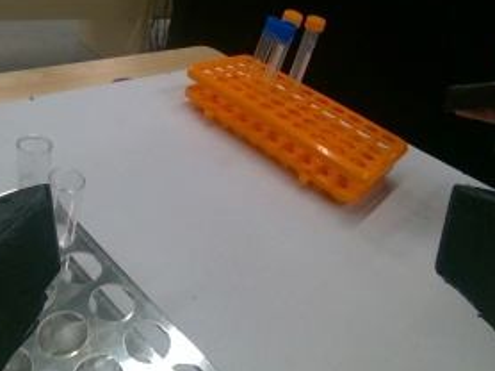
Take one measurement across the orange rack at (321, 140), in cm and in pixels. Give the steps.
Actual size ≈ 23.8 cm
Edges: (188, 69), (379, 176)
Size in the image = sqrt((379 - 188)^2 + (176 - 69)^2) = 219 px
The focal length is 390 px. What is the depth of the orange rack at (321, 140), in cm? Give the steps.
Depth = focal length * actual size / size in the image = 390 * 23.8 / 219 = 42.4 cm
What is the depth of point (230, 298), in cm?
27.2
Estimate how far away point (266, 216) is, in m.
0.35
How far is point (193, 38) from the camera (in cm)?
150.0
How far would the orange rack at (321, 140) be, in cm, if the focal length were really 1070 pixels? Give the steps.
Depth = focal length * actual size / size in the image = 1070 * 23.8 / 219 = 116.3 cm
